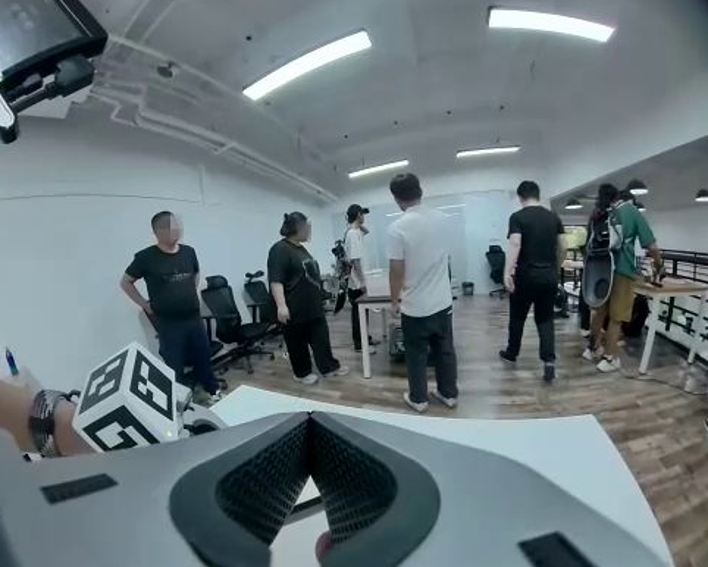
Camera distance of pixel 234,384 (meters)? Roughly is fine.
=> approx. 1.96 meters
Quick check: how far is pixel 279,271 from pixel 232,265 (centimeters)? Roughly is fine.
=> approx. 175 centimeters
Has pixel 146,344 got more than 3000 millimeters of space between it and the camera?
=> no
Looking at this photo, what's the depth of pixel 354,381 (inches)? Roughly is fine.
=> approx. 77 inches
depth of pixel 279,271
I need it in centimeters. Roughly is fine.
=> approx. 166 centimeters
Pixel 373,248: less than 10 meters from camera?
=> yes
